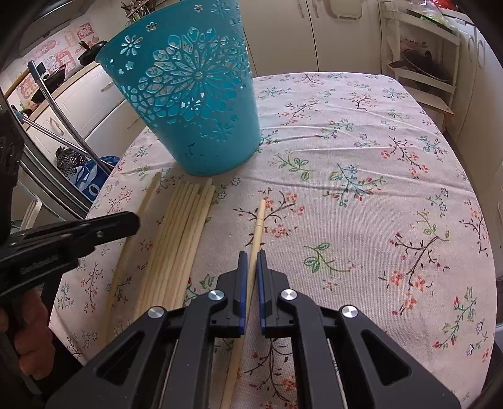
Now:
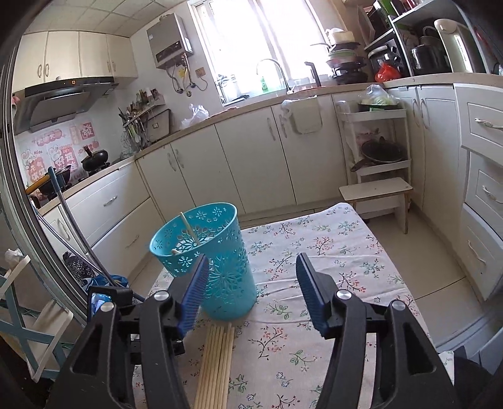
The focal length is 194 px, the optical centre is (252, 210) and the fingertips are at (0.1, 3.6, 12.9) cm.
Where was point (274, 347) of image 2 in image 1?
[278, 229]
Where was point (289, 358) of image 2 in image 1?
[303, 256]
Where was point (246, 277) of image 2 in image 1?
[244, 97]
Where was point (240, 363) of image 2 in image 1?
[214, 251]
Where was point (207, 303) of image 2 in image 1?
[172, 137]
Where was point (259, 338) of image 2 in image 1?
[254, 207]
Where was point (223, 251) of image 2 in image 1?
[203, 29]
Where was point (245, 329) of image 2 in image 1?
[232, 190]
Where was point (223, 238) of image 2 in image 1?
[206, 8]
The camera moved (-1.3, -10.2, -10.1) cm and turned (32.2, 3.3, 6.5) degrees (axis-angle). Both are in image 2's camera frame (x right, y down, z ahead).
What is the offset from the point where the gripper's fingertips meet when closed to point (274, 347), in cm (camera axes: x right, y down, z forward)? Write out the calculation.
Match in image 1: (278, 229)
Lens distortion: too large to triangulate
Depth by eye: about 21.4 cm
Right of the camera: about 3.0 cm
Down from the camera: about 18.6 cm
From the fingertips = (right, down, depth) - fingertips = (3.0, 18.6, 21.4) - (0.1, 3.6, 12.9) = (2.9, 15.0, 8.5) cm
Would the fingertips close on that exact spot? no
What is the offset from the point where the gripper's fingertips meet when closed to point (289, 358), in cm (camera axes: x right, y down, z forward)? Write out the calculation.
Match in image 1: (303, 256)
Lens distortion: too large to triangulate
Depth by eye: about 19.3 cm
Right of the camera: about 4.7 cm
Down from the camera: about 19.0 cm
From the fingertips = (right, down, depth) - fingertips = (4.7, 19.0, 19.3) - (0.1, 3.6, 12.9) = (4.6, 15.4, 6.4) cm
Would the fingertips close on that exact spot? no
